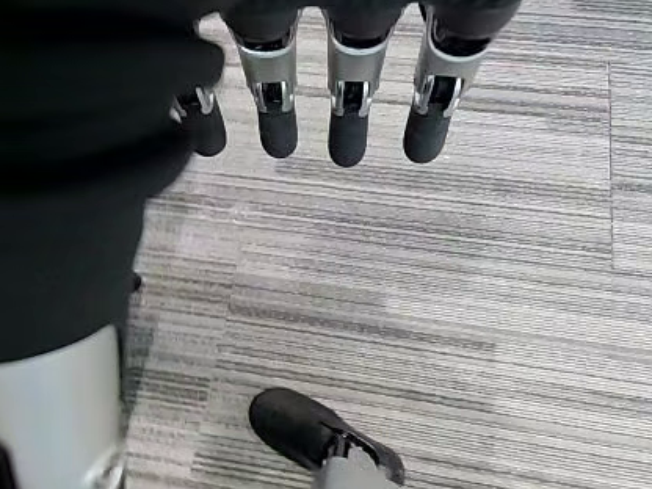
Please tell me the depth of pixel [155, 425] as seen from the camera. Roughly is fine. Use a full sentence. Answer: The camera sees pixel [155, 425] at a depth of 0.55 metres.
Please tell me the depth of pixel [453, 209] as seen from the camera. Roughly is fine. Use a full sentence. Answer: The camera sees pixel [453, 209] at a depth of 0.63 metres.
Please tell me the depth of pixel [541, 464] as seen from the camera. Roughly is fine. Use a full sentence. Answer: The camera sees pixel [541, 464] at a depth of 0.52 metres.
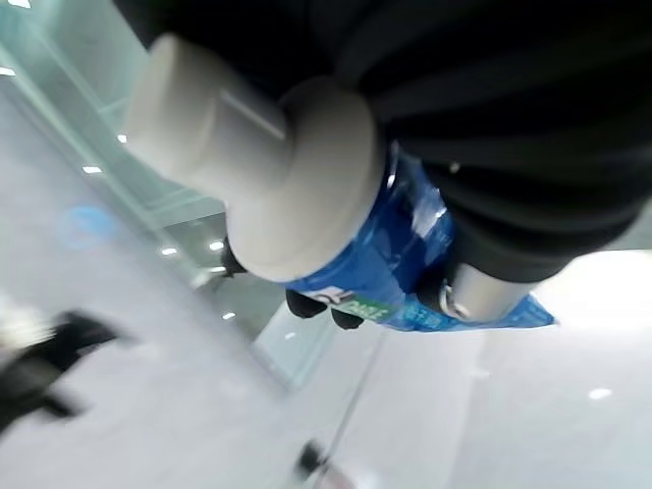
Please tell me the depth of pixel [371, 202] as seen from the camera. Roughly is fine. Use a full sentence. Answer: The camera sees pixel [371, 202] at a depth of 0.08 metres.
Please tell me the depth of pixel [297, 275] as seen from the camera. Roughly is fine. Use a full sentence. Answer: The camera sees pixel [297, 275] at a depth of 0.09 metres.
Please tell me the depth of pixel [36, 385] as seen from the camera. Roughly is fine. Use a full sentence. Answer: The camera sees pixel [36, 385] at a depth of 0.30 metres.
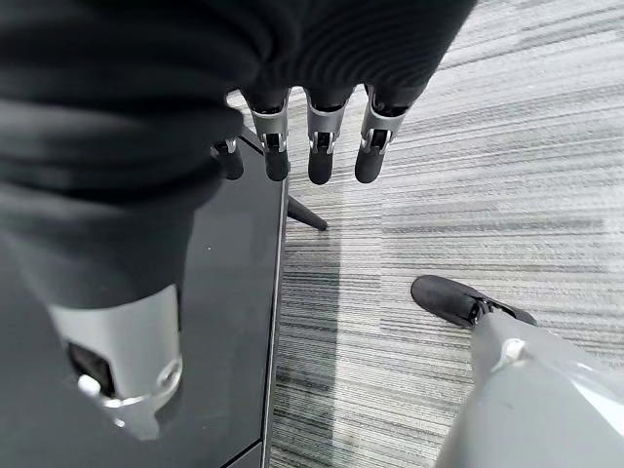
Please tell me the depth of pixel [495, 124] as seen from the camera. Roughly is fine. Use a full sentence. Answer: The camera sees pixel [495, 124] at a depth of 0.55 metres.
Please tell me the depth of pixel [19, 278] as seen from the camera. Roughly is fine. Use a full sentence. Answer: The camera sees pixel [19, 278] at a depth of 0.18 metres.
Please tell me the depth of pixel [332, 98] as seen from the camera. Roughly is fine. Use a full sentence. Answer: The camera sees pixel [332, 98] at a depth of 0.10 metres.
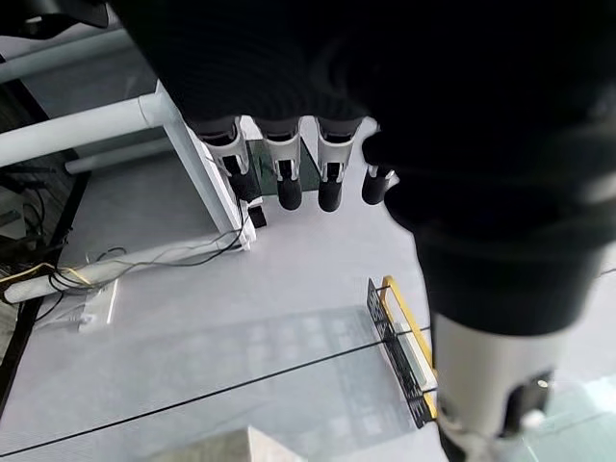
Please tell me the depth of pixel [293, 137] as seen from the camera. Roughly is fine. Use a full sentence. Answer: The camera sees pixel [293, 137] at a depth of 0.14 metres.
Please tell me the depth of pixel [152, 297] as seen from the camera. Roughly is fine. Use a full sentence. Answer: The camera sees pixel [152, 297] at a depth of 0.81 metres.
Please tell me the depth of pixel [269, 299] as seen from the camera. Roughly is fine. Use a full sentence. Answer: The camera sees pixel [269, 299] at a depth of 0.79 metres.
